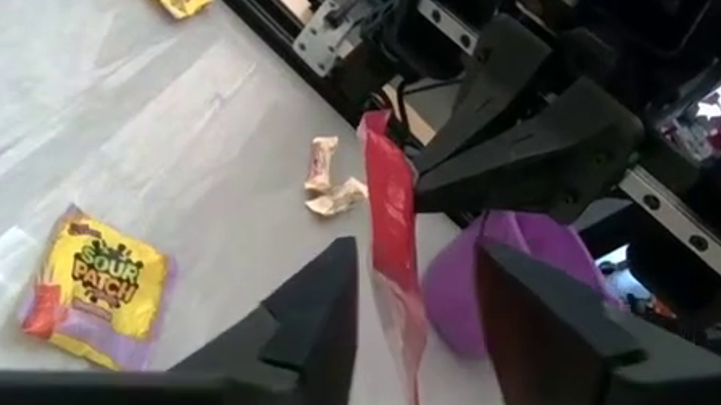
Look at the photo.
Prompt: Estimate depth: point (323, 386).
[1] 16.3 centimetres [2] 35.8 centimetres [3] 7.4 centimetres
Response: [3]

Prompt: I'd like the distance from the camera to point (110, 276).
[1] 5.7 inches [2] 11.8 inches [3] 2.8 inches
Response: [2]

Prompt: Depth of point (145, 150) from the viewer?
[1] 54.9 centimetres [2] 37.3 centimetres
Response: [2]

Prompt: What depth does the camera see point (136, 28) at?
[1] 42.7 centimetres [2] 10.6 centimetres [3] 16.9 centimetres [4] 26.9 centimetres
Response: [1]

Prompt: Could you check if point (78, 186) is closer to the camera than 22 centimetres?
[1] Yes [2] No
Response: [2]

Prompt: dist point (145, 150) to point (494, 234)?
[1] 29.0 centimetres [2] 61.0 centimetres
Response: [1]

